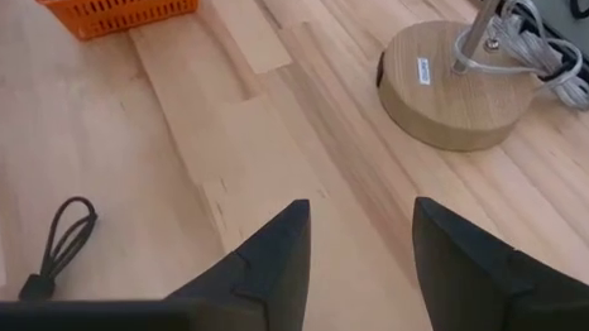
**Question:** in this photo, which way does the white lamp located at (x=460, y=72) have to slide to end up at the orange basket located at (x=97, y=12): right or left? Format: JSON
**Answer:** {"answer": "left"}

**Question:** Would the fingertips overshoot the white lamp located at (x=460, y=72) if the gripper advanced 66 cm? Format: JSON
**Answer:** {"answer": true}

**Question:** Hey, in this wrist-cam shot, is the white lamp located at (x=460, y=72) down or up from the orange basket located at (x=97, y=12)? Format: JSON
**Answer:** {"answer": "down"}

